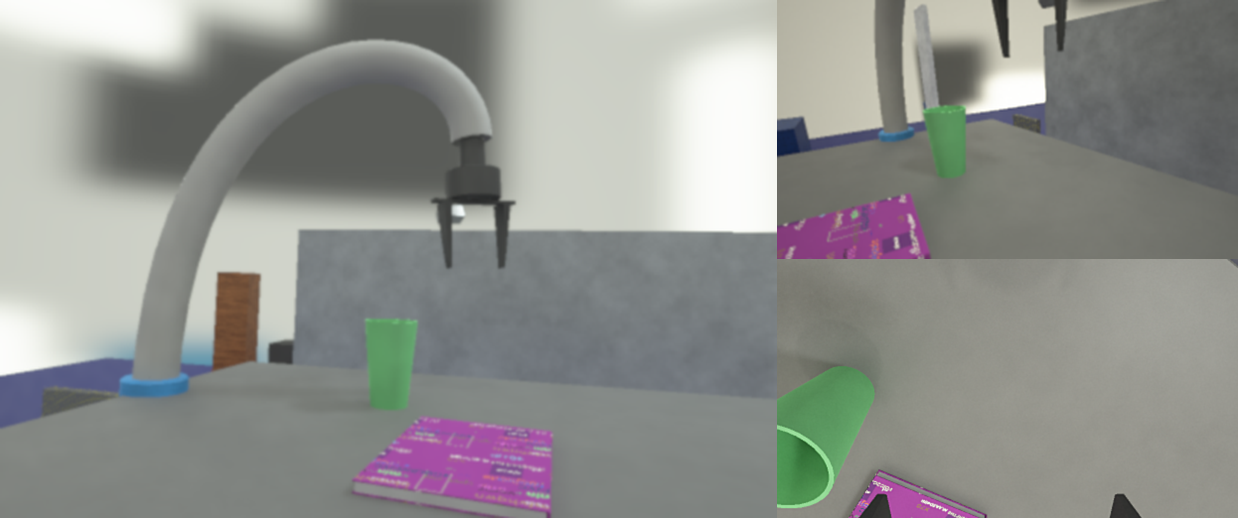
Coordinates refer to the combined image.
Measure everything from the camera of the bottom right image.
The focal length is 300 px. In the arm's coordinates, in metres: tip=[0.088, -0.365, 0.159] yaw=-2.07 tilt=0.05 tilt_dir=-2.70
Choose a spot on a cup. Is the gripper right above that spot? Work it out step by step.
Cup: pixel (784, 456)
Going straight down, the gripper lands at: (995, 346)
Error right in the picture ≈ -0.164 m
Error up in the picture ≈ -0.063 m
Picture right, in the arm's axes = (cos(yaw), sin(yaw)) = (cos(-2.07), sin(-2.07)) = (-0.479, -0.878)
Picture up, in the arm's axes = (-sin(yaw), cos(yaw)) = (0.878, -0.479)
Move = error right * picture right + error up * picture up = -0.164 * (-0.479, -0.878) + (-0.063) * (0.878, -0.479) = (0.023, 0.174) m
New position = tip + move = (0.088, -0.365) + (0.023, 0.174) = (0.111, -0.191) m
Distance to move = sqrt(0.023^2 + 0.174^2) = 0.176 m
Lined up (within 0.02 m)? 0.176 >= 0.02, so no
